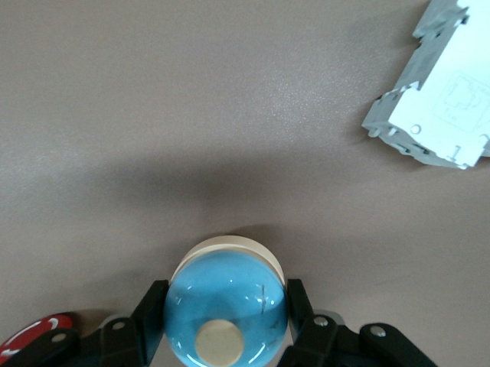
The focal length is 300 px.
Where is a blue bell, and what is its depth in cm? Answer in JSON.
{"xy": [226, 310], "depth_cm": 12.2}
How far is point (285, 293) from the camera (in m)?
0.141
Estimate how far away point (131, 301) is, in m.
0.177
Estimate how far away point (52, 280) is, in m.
0.177
